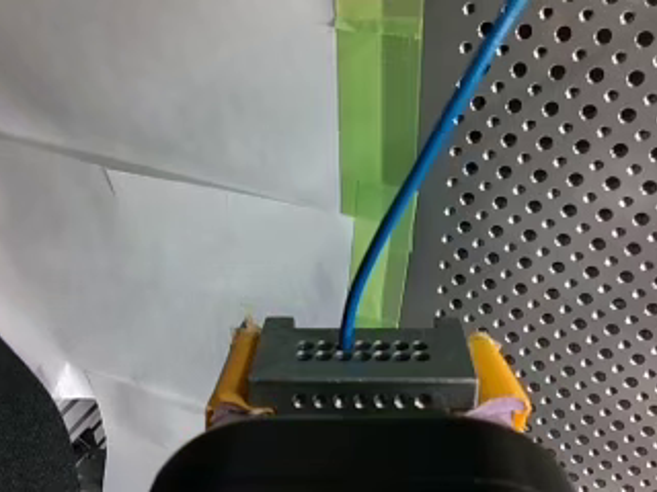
> depth from camera for the point at (136,337)
Tell me briefly.
The camera sees the point at (136,337) at a depth of 56.3 centimetres.
> depth from camera for the point at (126,78)
Tell me briefly.
The camera sees the point at (126,78) at a depth of 42.8 centimetres.
> depth from camera for the point at (280,277)
Tell me briefly.
The camera sees the point at (280,277) at a depth of 46.6 centimetres.
> depth from camera for the point at (549,367)
Tell me briefly.
The camera sees the point at (549,367) at a depth of 42.3 centimetres.
> depth from camera for the point at (559,124)
Tell me briefly.
The camera sees the point at (559,124) at a depth of 34.6 centimetres.
> depth from camera for the point at (40,101)
Tell me briefly.
The camera sees the point at (40,101) at a depth of 46.3 centimetres.
